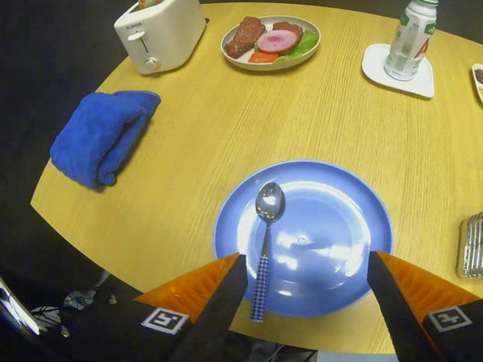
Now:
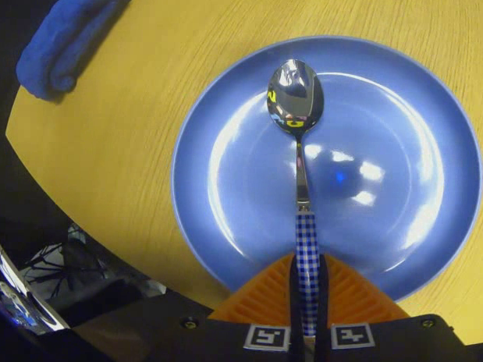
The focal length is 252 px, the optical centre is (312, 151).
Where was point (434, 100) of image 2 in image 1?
[357, 191]
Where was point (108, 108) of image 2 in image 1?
[148, 202]
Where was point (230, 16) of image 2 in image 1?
[231, 145]
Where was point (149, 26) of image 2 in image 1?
[171, 144]
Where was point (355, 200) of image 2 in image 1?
[320, 252]
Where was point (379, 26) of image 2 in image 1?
[324, 147]
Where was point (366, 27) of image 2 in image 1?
[316, 149]
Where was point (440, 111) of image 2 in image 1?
[362, 197]
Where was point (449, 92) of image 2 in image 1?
[365, 185]
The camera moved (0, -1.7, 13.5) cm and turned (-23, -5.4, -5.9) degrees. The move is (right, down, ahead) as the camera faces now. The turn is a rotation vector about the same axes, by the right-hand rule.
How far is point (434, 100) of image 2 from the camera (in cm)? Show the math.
In image 1: (357, 191)
Lens distortion: too large to triangulate
Depth by eye ≈ 15.4 cm
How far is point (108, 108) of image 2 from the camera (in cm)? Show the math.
In image 1: (148, 202)
Lens distortion: too large to triangulate
Depth by eye ≈ 18.5 cm
